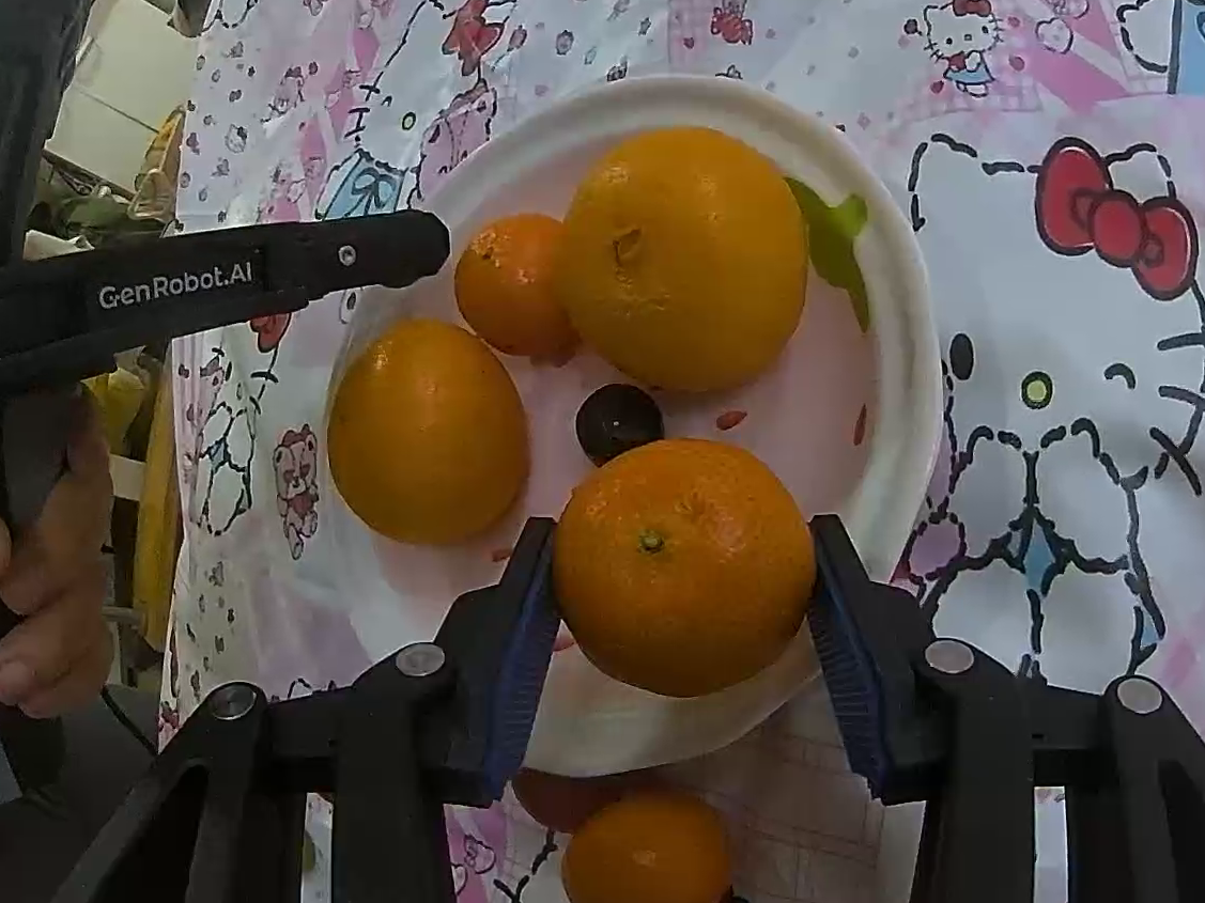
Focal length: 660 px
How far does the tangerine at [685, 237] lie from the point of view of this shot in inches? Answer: 5.3 in.
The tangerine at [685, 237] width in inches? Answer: 2.2 in.
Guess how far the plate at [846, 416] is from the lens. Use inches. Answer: 5.9 in.
